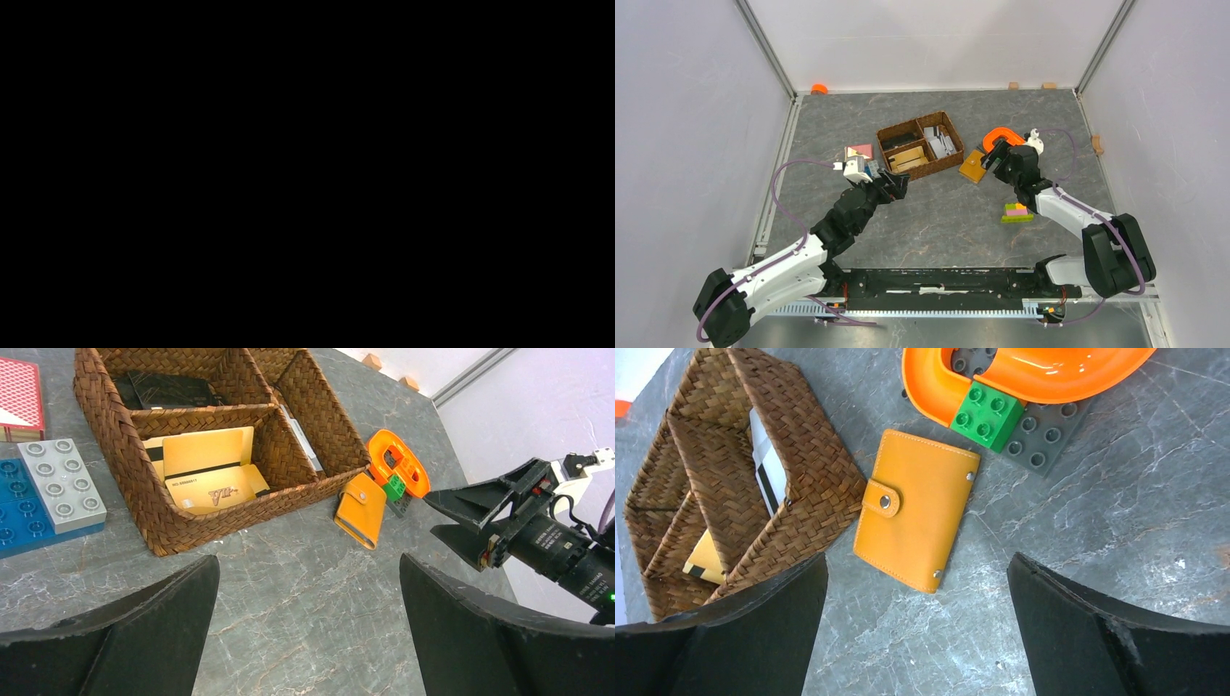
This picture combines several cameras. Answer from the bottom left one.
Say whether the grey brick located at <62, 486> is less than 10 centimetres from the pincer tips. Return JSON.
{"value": false}
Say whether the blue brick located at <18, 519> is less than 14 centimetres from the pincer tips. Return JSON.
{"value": false}
